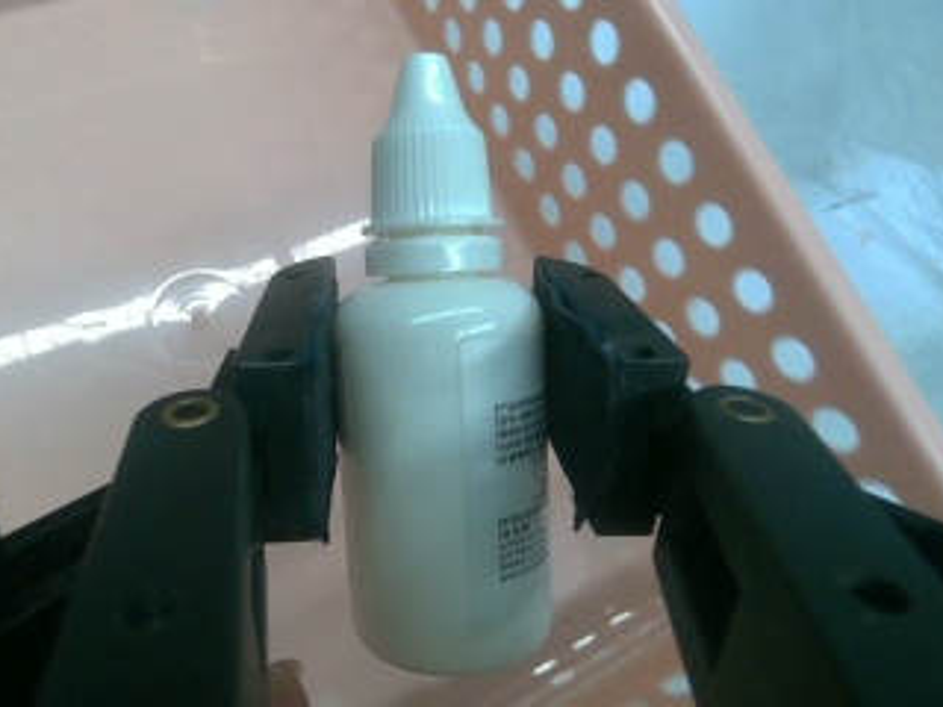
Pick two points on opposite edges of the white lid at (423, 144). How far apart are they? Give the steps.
Physical span ≈ 1.4 cm
Opposite edges: (375, 144), (484, 144)
Span in the image = 484 - 375 = 109 px
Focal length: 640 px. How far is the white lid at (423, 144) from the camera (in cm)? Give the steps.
Depth = focal length * physical span / span in the image = 640 * 1.4 / 109 = 8.2 cm
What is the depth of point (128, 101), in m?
0.187
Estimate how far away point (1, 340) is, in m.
0.165
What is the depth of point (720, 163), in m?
0.119
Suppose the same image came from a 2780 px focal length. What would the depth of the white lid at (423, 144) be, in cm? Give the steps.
Depth = focal length * physical span / span in the image = 2780 * 1.4 / 109 = 35.7 cm
